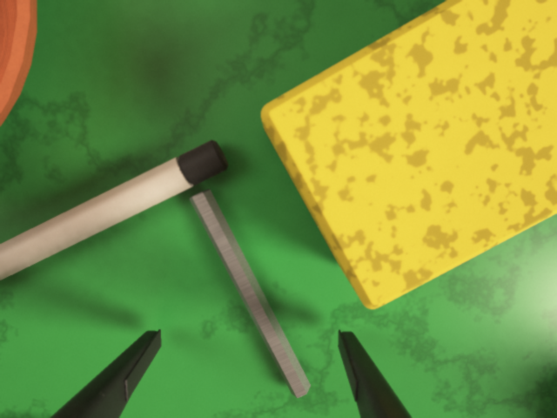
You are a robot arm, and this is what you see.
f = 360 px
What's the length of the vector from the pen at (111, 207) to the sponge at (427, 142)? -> My estimate is 3.7 in.
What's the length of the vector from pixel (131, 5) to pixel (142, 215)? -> My estimate is 2.7 in.
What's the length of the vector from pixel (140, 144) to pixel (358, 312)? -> My estimate is 3.9 in.
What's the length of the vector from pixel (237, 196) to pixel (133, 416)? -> My estimate is 3.7 in.
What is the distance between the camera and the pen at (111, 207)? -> The camera is 4.5 in from the pen at (111, 207).
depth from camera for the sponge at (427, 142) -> The depth is 3.4 in.
